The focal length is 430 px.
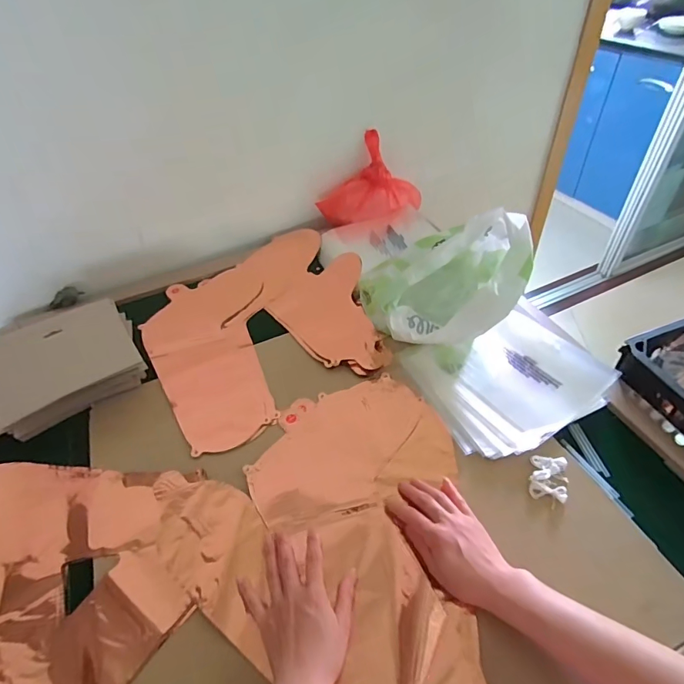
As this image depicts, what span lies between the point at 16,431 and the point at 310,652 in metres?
0.523

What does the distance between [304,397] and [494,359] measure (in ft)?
0.993

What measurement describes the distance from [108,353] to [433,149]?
0.942 meters

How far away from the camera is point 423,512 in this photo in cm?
49.3

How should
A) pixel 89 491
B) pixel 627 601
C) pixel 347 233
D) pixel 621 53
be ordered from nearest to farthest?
pixel 627 601 → pixel 89 491 → pixel 347 233 → pixel 621 53

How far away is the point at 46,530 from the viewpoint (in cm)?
53.9

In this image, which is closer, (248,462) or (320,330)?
(248,462)

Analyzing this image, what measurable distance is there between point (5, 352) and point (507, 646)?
777mm

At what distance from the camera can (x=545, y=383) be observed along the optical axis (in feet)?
2.094

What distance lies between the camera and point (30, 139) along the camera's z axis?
741 mm

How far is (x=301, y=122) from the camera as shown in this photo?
0.923 meters

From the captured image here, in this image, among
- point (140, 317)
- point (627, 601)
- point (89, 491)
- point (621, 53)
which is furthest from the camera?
point (621, 53)

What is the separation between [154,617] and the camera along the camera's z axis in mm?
465

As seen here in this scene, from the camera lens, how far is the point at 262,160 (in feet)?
2.991

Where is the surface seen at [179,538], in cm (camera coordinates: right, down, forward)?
(-19.7, 23.8, 52.2)

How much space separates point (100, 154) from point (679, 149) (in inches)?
79.80

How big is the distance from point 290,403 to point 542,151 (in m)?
1.054

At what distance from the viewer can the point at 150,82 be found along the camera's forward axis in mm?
774

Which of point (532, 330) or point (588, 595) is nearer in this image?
point (588, 595)

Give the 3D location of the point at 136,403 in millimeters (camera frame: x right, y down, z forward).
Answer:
(-322, 96, 674)

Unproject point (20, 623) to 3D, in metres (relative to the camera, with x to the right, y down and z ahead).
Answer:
(-0.349, 0.306, 0.467)

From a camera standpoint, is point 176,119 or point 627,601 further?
point 176,119

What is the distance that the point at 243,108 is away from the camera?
861 millimetres
